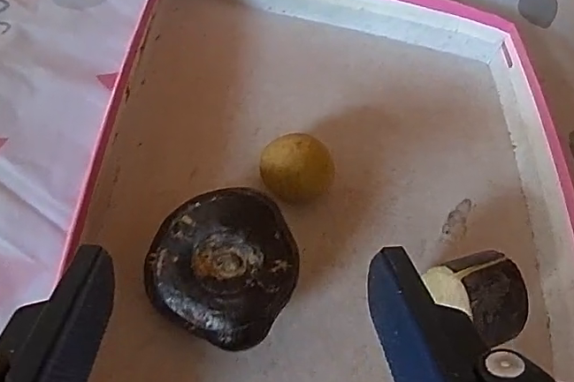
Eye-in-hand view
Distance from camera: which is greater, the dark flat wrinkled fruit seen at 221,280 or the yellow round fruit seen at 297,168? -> The yellow round fruit lies farther out.
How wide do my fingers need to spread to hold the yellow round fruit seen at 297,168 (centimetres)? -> The yellow round fruit seen at 297,168: about 2.7 cm.
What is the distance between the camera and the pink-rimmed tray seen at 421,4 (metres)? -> Somewhere near 0.265 m.
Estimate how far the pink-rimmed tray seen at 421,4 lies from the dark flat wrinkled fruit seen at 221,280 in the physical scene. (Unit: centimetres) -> That's roughly 18.2 cm.
